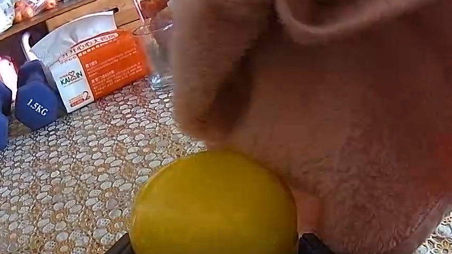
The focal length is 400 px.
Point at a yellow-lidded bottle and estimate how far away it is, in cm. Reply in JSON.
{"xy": [213, 227], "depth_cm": 10.8}
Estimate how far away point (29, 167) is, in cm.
40.2
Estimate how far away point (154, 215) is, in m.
0.115
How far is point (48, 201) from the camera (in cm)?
33.8
